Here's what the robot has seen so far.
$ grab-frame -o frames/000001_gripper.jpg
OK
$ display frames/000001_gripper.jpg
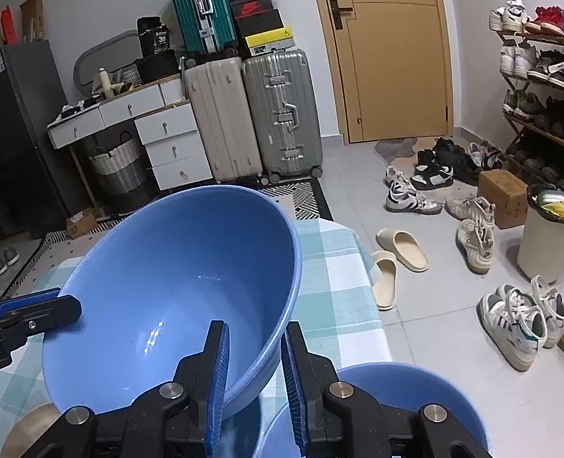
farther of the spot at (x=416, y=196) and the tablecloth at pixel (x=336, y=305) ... the spot at (x=416, y=196)
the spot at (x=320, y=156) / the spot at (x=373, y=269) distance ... 1.4 m
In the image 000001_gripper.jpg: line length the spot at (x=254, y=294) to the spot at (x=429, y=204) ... 1.5 m
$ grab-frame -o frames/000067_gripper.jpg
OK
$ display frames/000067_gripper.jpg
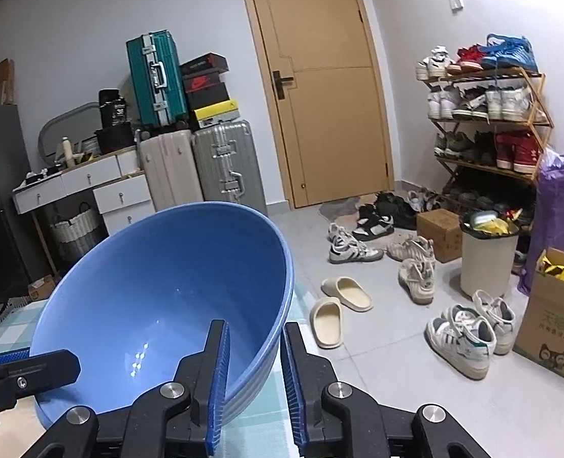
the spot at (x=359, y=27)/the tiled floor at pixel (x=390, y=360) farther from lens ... the spot at (x=359, y=27)
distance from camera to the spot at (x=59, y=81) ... 1.9 m
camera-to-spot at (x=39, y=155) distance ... 2.1 m
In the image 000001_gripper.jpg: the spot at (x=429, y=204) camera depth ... 1.5 m
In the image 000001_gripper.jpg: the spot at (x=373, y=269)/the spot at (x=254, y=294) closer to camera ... the spot at (x=254, y=294)
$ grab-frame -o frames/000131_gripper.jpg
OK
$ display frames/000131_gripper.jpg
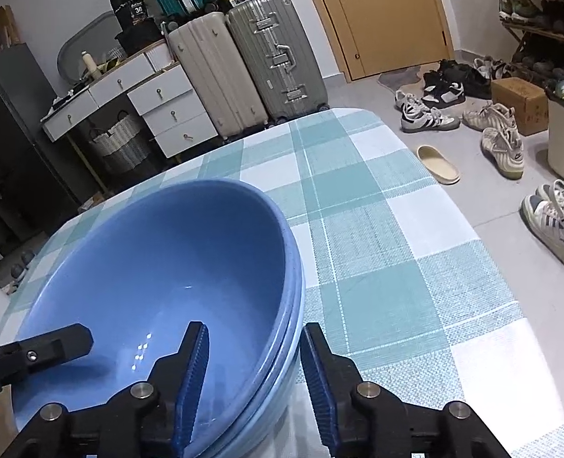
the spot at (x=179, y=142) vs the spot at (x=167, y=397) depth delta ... 1.8 m
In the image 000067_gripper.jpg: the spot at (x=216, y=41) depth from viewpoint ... 2.3 m
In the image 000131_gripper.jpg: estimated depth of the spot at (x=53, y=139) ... 1.7 m
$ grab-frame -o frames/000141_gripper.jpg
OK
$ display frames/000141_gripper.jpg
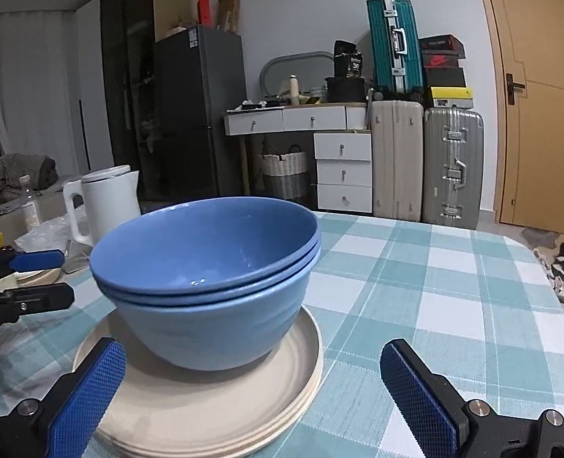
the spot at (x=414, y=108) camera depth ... 1.7 m
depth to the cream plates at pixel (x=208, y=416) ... 0.2 m
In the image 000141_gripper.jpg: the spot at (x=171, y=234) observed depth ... 0.3 m
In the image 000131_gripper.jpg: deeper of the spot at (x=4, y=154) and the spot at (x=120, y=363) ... the spot at (x=4, y=154)
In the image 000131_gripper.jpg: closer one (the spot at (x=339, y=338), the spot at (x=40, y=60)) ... the spot at (x=339, y=338)
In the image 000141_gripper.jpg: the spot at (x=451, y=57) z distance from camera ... 1.6 m
